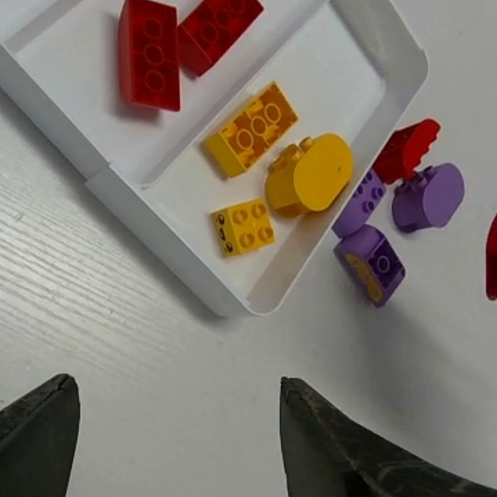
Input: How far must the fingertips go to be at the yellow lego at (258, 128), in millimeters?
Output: About 271 millimeters.
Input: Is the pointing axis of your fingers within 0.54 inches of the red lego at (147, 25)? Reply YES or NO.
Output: NO.
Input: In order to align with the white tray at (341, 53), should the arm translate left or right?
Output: Looks like right.
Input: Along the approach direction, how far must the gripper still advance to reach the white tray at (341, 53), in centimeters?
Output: About 36.2 centimeters, forward only.
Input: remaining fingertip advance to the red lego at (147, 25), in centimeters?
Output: 25.9 centimeters.
